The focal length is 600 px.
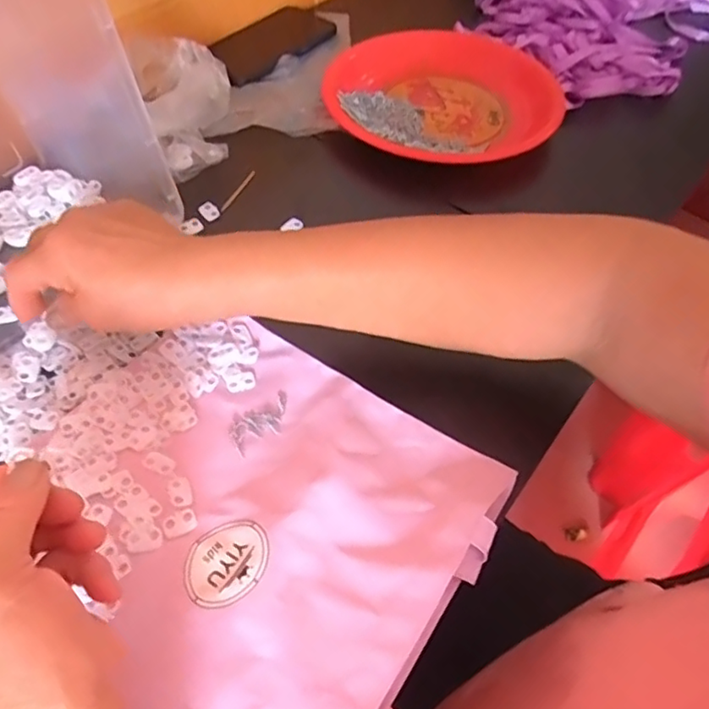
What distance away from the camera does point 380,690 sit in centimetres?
27.1

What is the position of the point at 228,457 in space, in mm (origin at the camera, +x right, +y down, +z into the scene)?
(-76, 62, 360)

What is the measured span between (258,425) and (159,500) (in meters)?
0.073

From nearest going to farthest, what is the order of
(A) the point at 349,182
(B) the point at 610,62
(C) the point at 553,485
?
(A) the point at 349,182 → (B) the point at 610,62 → (C) the point at 553,485

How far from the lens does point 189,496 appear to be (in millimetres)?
342

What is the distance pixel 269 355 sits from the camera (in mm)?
407

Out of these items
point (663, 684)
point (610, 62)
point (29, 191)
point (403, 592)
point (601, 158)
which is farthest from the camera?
point (601, 158)

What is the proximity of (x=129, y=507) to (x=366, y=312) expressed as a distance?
0.173 meters

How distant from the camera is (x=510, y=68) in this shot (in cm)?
62.3

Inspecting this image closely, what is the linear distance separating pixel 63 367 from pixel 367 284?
8.35 inches

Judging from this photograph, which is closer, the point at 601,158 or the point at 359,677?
the point at 359,677

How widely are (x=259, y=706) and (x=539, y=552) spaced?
13.60 inches

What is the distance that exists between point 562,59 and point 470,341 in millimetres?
437

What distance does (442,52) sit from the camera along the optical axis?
648 mm

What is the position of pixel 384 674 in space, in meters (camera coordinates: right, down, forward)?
(0.014, 0.147, 0.274)

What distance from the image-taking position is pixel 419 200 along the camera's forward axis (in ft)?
1.747

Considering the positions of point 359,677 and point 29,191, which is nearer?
point 359,677

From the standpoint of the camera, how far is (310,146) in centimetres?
56.6

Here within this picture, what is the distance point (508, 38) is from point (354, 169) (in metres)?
0.283

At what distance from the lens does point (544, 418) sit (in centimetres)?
36.2

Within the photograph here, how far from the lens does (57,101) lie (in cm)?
45.9

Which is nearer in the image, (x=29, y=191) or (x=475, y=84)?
(x=29, y=191)

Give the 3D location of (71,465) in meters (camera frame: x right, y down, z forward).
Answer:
(-0.164, 0.065, 0.347)
